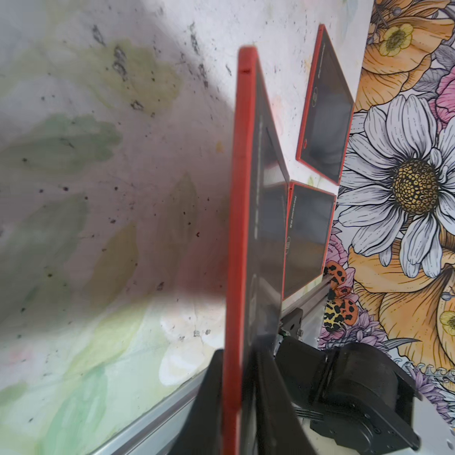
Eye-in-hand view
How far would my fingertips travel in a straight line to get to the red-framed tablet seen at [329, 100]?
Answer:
The fingertips are 13.8 inches from the red-framed tablet seen at [329, 100].
